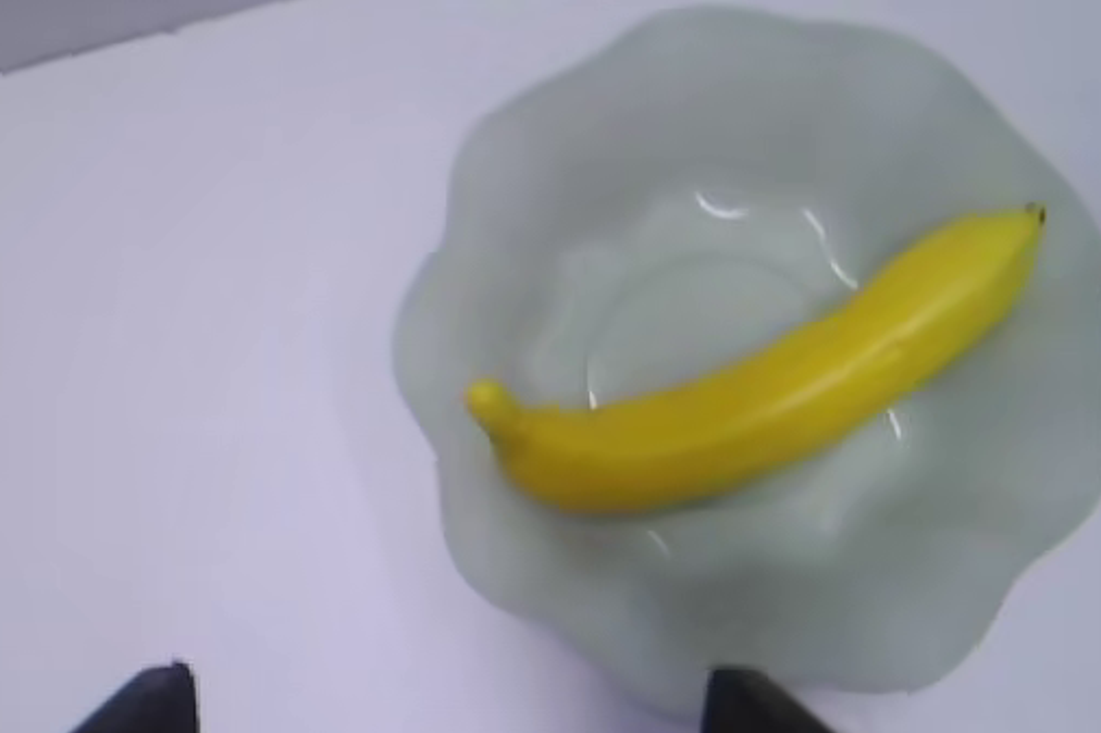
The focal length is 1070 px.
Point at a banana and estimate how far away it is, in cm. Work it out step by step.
Position in the image: (684, 442)
Edge pixels: (503, 469), (1020, 294)
Apparent span = sqrt((1020 - 503)^2 + (469 - 294)^2) = 546 px
True span: about 16.4 cm
Depth = focal length * true span / apparent span = 1070 * 16.4 / 546 = 32.1 cm
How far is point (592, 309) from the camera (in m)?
0.384
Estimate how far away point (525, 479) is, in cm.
33.9
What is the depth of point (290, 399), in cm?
39.6
